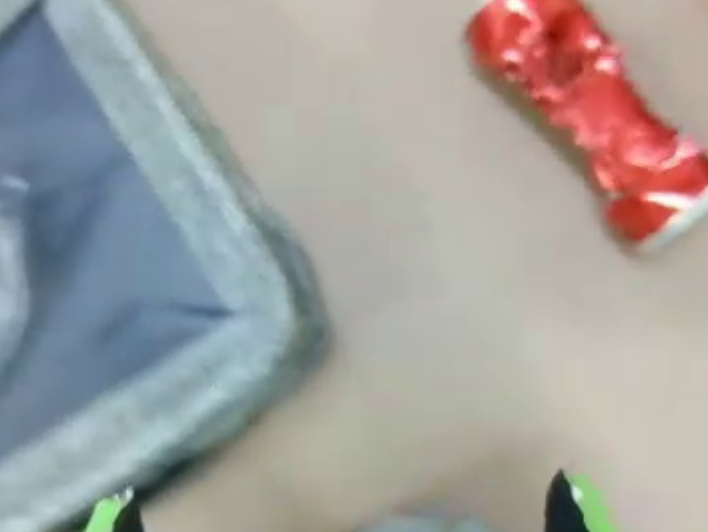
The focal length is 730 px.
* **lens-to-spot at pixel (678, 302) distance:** 0.309 meters
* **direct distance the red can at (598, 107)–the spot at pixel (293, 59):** 0.146 meters
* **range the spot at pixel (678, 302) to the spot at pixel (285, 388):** 0.179 meters
